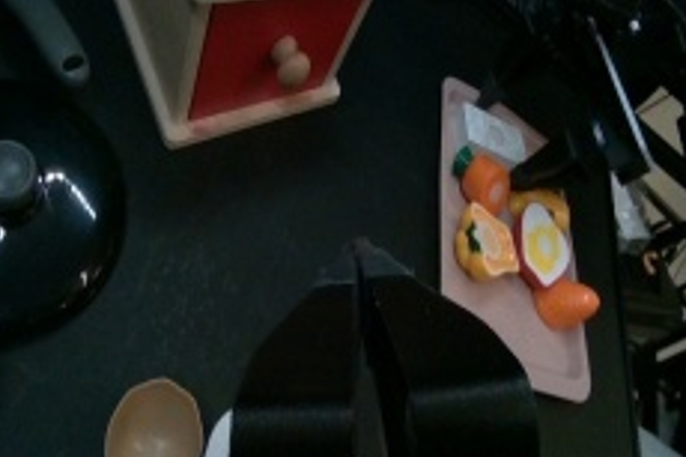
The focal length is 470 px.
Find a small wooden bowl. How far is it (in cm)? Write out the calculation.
Pixel: (159, 440)
Opposite edges: (105, 443), (204, 443)
Size in the image = 204 - 105 = 99 px
True size ~ 4.2 cm
Depth = focal length * true size / size in the image = 470 * 4.2 / 99 = 19.9 cm
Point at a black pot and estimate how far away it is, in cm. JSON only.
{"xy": [25, 210], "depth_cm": 22.6}
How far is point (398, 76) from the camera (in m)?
0.426
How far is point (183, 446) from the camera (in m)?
0.219
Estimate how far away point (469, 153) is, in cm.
40.0
